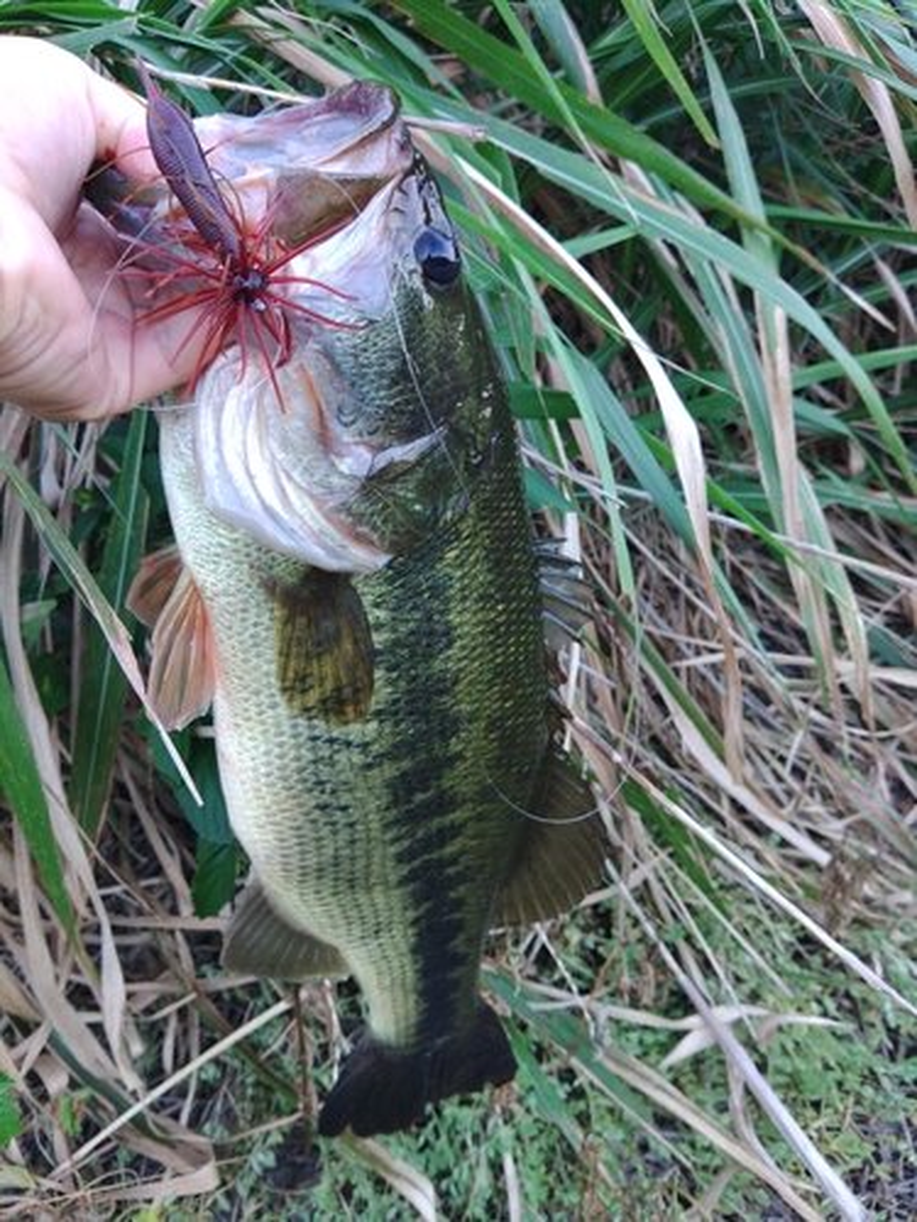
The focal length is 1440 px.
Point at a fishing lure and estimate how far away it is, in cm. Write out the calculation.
Location: (223, 255)
Opposite edges: (138, 59), (282, 404)
Apparent size = √((282 - 138)² + (404 - 59)²) = 374 px
Actual size ≈ 11.0 cm
Depth = focal length × actual size / apparent size = 1440 × 11.0 / 374 = 42.4 cm
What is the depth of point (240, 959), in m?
0.58
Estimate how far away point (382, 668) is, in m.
0.49
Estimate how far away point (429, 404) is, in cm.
46.8
